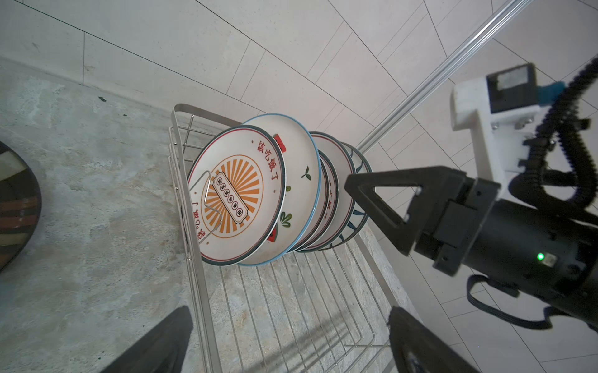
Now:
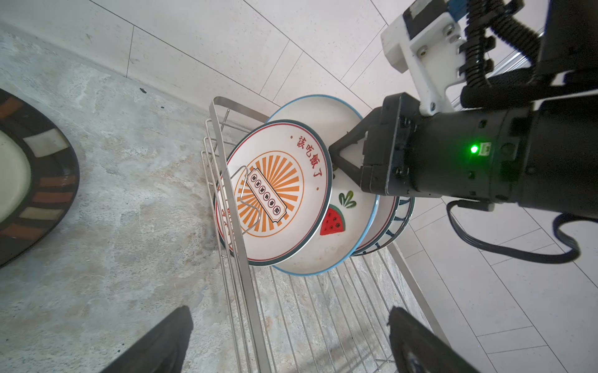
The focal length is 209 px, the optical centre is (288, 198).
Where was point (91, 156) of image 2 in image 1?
[52, 174]
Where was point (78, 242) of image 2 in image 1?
[48, 262]
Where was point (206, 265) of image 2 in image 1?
[181, 269]
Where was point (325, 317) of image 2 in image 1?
[301, 304]
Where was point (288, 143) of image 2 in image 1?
[249, 147]
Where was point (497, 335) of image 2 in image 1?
[458, 300]
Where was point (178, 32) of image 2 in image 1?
[133, 37]
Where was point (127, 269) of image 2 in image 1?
[101, 281]
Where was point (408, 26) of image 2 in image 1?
moved
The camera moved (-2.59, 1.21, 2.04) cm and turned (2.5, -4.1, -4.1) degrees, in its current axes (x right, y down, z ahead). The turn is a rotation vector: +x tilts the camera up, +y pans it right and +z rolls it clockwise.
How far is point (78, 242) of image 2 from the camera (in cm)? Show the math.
Match in image 1: (48, 262)
Lens distortion: small
With the camera's turn undone = (48, 262) rotated by (-2.5, 4.1, 4.1) degrees = (74, 251)
Disparity in y = 251 − 242 = 9 px, too small to triangulate
Estimated depth ≈ 20.7 cm
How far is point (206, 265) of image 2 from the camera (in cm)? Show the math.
Match in image 1: (181, 269)
Lens distortion: small
With the camera's turn undone = (181, 269) rotated by (-2.5, 4.1, 4.1) degrees = (193, 269)
Disparity in x = 193 − 206 = -13 px
Pixels from centre = 193 − 288 = -95 px
Depth = (focal length × move right − pixels from centre × move ahead) / disparity = (209 × (-2.59) − (-95) × 2.04) / (-13) = (-541.31 − (-193.8)) / (-13) = -347.51 / (-13) = 26.7 cm
